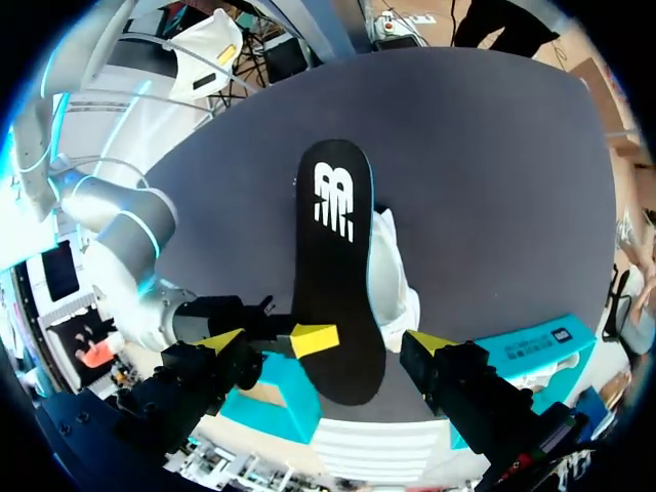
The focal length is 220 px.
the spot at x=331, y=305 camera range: 17.4 centimeters.
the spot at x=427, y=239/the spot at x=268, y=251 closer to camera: The spot at x=427, y=239.
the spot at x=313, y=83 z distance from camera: 35.6 centimeters.
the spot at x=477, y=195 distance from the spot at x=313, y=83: 39.6 centimeters.
